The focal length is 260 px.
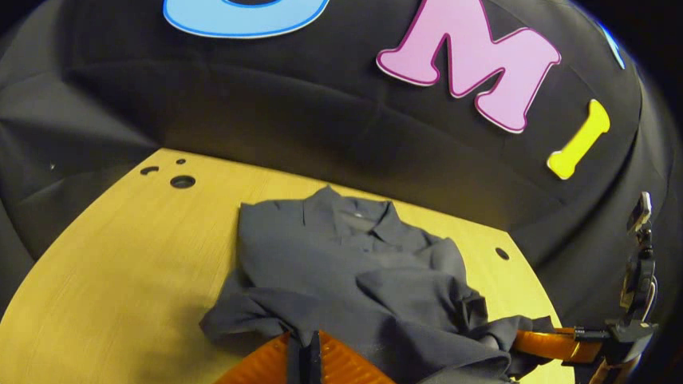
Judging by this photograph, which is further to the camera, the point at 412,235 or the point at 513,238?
the point at 513,238

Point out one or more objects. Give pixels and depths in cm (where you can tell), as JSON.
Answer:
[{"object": "yellow table", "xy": [115, 289], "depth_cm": 20.4}, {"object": "grey collared garment", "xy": [338, 273]}]

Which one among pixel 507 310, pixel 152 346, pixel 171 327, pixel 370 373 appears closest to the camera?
pixel 370 373

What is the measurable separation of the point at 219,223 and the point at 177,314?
0.194m

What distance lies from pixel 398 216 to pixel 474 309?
0.304m

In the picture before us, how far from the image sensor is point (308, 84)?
414mm

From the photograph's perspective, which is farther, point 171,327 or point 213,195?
point 213,195

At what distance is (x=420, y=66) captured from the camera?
0.385m

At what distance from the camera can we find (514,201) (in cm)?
60.9

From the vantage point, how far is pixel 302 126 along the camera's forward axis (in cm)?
48.0

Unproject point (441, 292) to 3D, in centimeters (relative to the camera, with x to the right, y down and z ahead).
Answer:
(15.8, 16.6, 34.0)

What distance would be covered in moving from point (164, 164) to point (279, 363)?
0.576m

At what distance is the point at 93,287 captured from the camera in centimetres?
18.8

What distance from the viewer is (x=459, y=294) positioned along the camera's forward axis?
0.329 meters

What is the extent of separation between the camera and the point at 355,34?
351 mm

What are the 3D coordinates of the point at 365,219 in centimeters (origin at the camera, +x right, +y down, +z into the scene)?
(4.9, 6.4, 51.6)

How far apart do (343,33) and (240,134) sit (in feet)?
1.008

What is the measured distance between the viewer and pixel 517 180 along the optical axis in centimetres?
55.5
